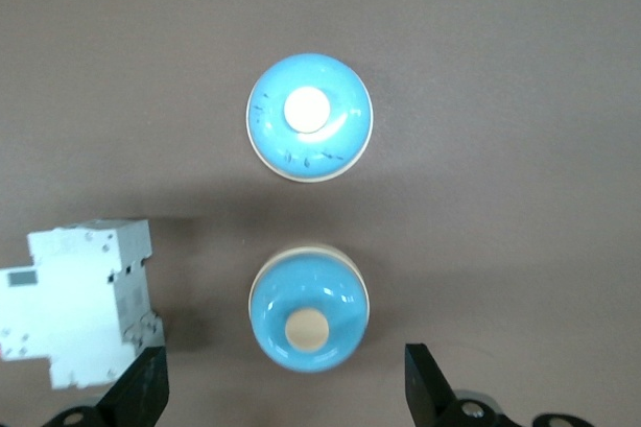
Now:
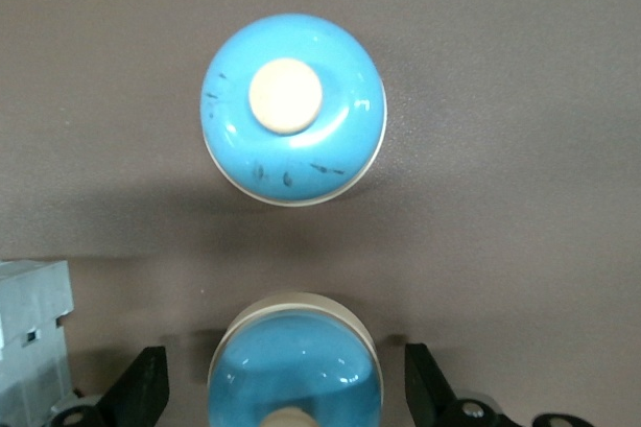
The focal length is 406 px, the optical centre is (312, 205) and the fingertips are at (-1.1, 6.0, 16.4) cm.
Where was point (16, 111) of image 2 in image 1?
[112, 114]
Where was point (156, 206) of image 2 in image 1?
[211, 181]
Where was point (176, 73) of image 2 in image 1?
[227, 88]
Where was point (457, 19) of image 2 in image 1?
[423, 52]
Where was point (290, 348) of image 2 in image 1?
[307, 275]
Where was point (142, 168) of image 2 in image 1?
[201, 155]
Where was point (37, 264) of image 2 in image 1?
[128, 221]
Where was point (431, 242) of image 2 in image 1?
[405, 209]
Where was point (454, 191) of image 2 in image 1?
[421, 173]
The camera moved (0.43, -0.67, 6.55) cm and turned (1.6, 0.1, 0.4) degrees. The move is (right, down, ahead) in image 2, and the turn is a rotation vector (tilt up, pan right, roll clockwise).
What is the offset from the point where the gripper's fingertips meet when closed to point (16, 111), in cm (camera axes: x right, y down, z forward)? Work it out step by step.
Same point in image 1: (112, 114)
Lens distortion: small
Corrected for the turn = (112, 114) rotated by (-1.6, -0.1, -0.4) degrees = (112, 127)
Shift in x = 112 - 16 = 96 px
Pixels from centre = 112 - 312 = -200 px
Depth = (focal length * move right - pixels from centre * move ahead) / shift = (406 * 0.43 - (-200) * 6.55) / 96 = (174.58 - (-1310)) / 96 = 1484.58 / 96 = 15.5 cm
Right of the camera: about -11.5 cm
Down from the camera: about -3.6 cm
From the fingertips = (right, down, depth) - fingertips = (-11.5, -3.6, 15.5) - (-1.1, 6.0, 16.4) = (-10.4, -9.6, -0.9) cm
Between the fingers? no
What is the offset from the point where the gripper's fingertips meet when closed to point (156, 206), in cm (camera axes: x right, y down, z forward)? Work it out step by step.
Same point in image 1: (211, 181)
Lens distortion: small
Corrected for the turn = (211, 181) rotated by (-1.6, -0.1, -0.4) degrees = (210, 193)
Shift in x = 210 - 156 = 54 px
Pixels from centre = 210 - 312 = -102 px
Depth = (focal length * move right - pixels from centre * move ahead) / shift = (406 * 0.43 - (-102) * 6.55) / 54 = (174.58 - (-668.1)) / 54 = 842.68 / 54 = 15.6 cm
Right of the camera = (x - centre x) * depth / focal length = (156 - 312) * 15.6 / 406 = -6.0 cm
Down from the camera = (y - centre y) * depth / focal length = (206 - 205) * 15.6 / 406 = 0.0 cm
From the fingertips = (right, down, depth) - fingertips = (-6.0, 0.0, 15.6) - (-1.1, 6.0, 16.4) = (-4.9, -6.0, -0.8) cm
Between the fingers? no
